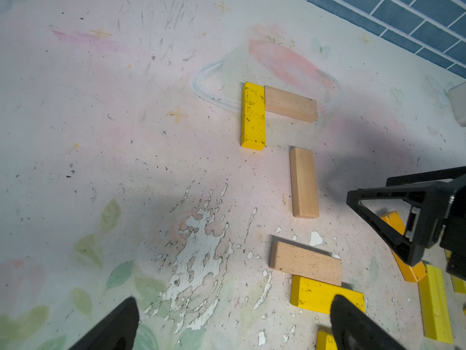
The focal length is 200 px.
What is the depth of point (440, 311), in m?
0.266
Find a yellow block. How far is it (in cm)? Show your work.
Position in the image: (253, 124)
Edge pixels: (253, 83), (253, 149)
Size in pixels = 149 − 83 = 66 px
Real size ≈ 9.2 cm
Distance = focal length × real size / size in pixels = 200 × 9.2 / 66 = 27.9 cm
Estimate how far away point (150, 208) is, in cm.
20.4
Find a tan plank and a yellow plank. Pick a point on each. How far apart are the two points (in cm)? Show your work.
Tan plank: pixel (286, 103), depth ≈ 28.6 cm
Yellow plank: pixel (437, 330), depth ≈ 25.5 cm
Offset in the image plane ≈ 34.5 cm
Depth offset = 28.6 − 25.5 = 3.1 cm
Distance = √(offset in the image plane² + depth offset²) = √(34.5² + 3.1²) = 34.6 cm
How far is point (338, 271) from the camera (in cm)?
23.6
